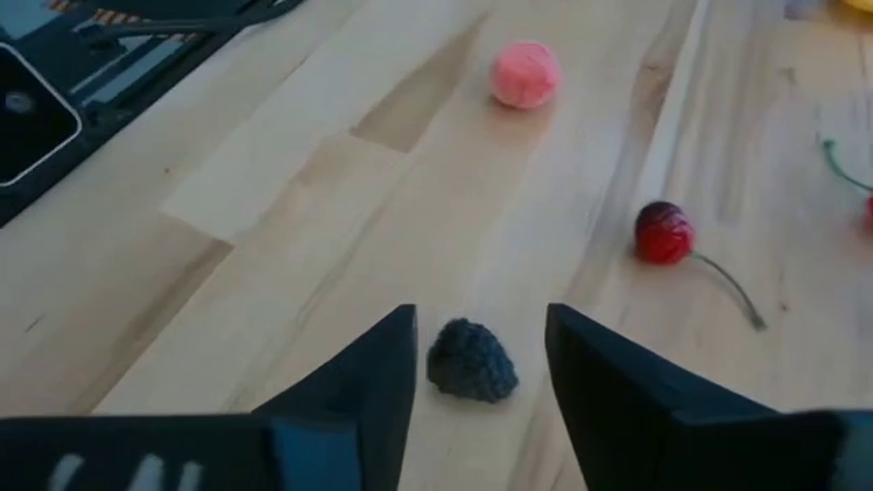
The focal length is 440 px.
Query: Does the cherry at [662, 233] appear somewhere other than left of the photo's centre? Answer in JSON.
Result: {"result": "yes"}
Query: Between the pink ball and the cherry at [662, 233], which would max() with key set to pixel x return, the cherry at [662, 233] or the pink ball? Answer in JSON.
Result: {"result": "the cherry"}
Query: In a y-up frame laid over the photo, is the y component of the offset vector from the cherry at [662, 233] toward the pink ball positive or negative? Answer in JSON.
Result: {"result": "positive"}
